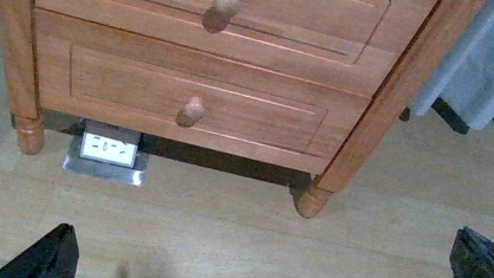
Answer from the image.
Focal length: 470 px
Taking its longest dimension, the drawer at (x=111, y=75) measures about 36 cm.
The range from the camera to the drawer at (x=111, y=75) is 52 cm.
